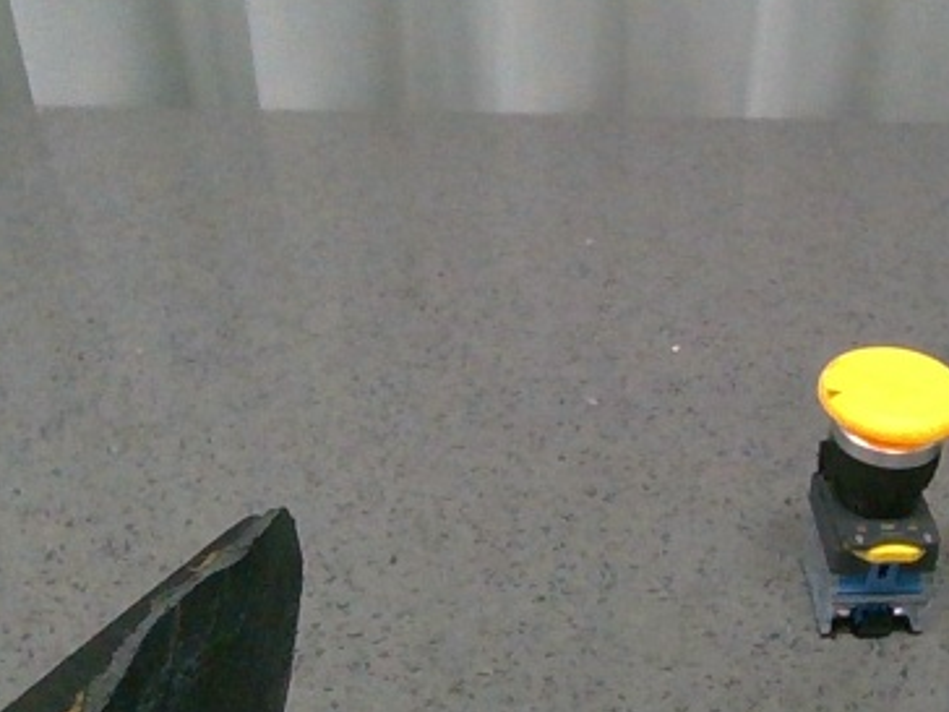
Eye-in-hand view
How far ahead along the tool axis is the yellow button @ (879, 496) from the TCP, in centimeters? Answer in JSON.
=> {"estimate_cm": 13.4}
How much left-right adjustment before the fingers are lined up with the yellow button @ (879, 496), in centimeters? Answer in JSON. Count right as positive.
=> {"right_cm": 6.0}
